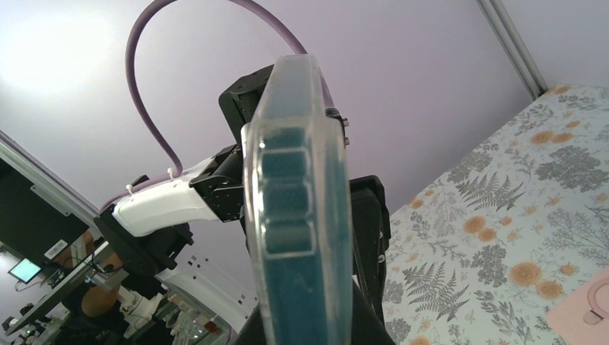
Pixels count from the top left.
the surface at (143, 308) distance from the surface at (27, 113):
0.96 m.
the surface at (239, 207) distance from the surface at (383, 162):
0.58 m.
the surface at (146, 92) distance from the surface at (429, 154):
0.69 m.
